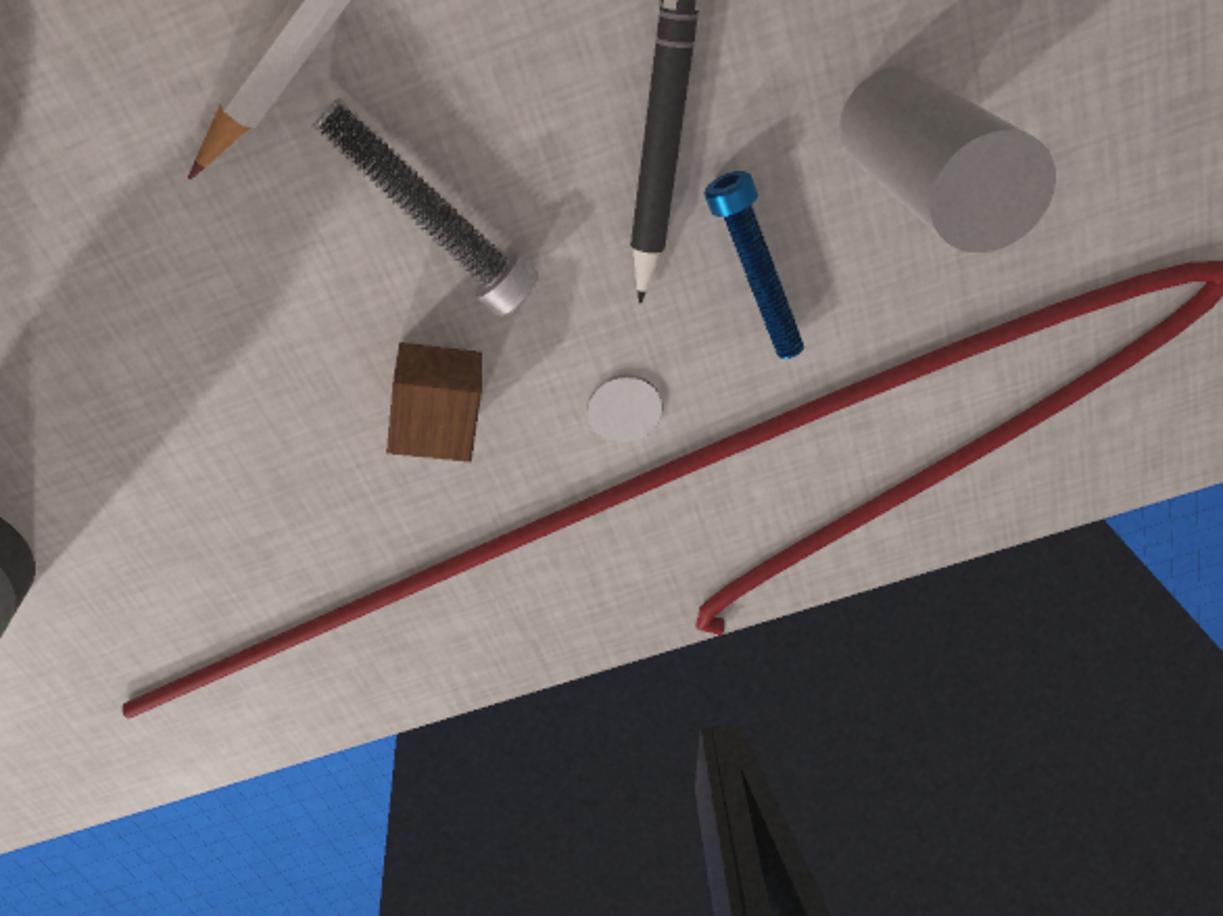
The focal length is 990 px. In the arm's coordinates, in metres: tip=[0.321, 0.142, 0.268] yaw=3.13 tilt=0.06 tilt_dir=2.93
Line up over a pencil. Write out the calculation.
Pencil: at (299, 30)
Spot straight below the gripper: (378, 215)
Error right in the picture ≈ -0.012 m
Error up in the picture ≈ 0.046 m
Picture right, in the arm's axes = (cos(yaw), sin(yaw)) = (cos(3.13), sin(3.13)) = (-1.000, 0.012)
Picture up, in the arm's axes = (-sin(yaw), cos(yaw)) = (-0.012, -1.000)
Move = error right × picture right + error up × picture up = -0.012 × (-1.000, 0.012) + 0.046 × (-0.012, -1.000) = (0.011, -0.046) m
New position = tip + move = (0.321, 0.142) + (0.011, -0.046) = (0.332, 0.096) m
Length of the move = √(0.011² + (-0.046)²) = 0.047 m
Already lined up (within 0.02 m)? 0.047 ≥ 0.02, so no
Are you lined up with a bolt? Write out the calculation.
Bolt: at (430, 211)
Spot straight below the gripper: (378, 215)
Error right in the picture ≈ 0.014 m
Error up in the picture ≈ 0.004 m
Picture right, in the arm's axes = (cos(yaw), sin(yaw)) = (cos(3.13), sin(3.13)) = (-1.000, 0.012)
Picture up, in the arm's axes = (-sin(yaw), cos(yaw)) = (-0.012, -1.000)
Move = error right × picture right + error up × picture up = 0.014 × (-1.000, 0.012) + 0.004 × (-0.012, -1.000) = (-0.014, -0.004) m
New position = tip + move = (0.321, 0.142) + (-0.014, -0.004) = (0.307, 0.138) m
Length of the move = √((-0.014)² + (-0.004)²) = 0.015 m
Lined up (within 0.02 m)? 0.015 < 0.02, so yes
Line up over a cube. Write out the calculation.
Cube: at (435, 401)
Spot straight below the gripper: (378, 215)
Error right in the picture ≈ 0.012 m
Error up in the picture ≈ -0.042 m
Picture right, in the arm's axes = (cos(yaw), sin(yaw)) = (cos(3.13), sin(3.13)) = (-1.000, 0.012)
Picture up, in the arm's axes = (-sin(yaw), cos(yaw)) = (-0.012, -1.000)
Move = error right × picture right + error up × picture up = 0.012 × (-1.000, 0.012) + (-0.042) × (-0.012, -1.000) = (-0.011, 0.042) m
New position = tip + move = (0.321, 0.142) + (-0.011, 0.042) = (0.310, 0.184) m
Length of the move = √((-0.011)² + 0.042²) = 0.043 m
Already lined up (within 0.02 m)? 0.043 ≥ 0.02, so no
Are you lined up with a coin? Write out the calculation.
Coin: at (625, 407)
Spot straight below the gripper: (378, 215)
Error right in the picture ≈ 0.064 m
Error up in the picture ≈ -0.058 m
Picture right, in the arm's axes = (cos(yaw), sin(yaw)) = (cos(3.13), sin(3.13)) = (-1.000, 0.012)
Picture up, in the arm's axes = (-sin(yaw), cos(yaw)) = (-0.012, -1.000)
Move = error right × picture right + error up × picture up = 0.064 × (-1.000, 0.012) + (-0.058) × (-0.012, -1.000) = (-0.063, 0.059) m
New position = tip + move = (0.321, 0.142) + (-0.063, 0.059) = (0.258, 0.201) m
Length of the move = √((-0.063)² + 0.059²) = 0.086 m
Lined up (within 0.02 m)? 0.086 ≥ 0.02, so no
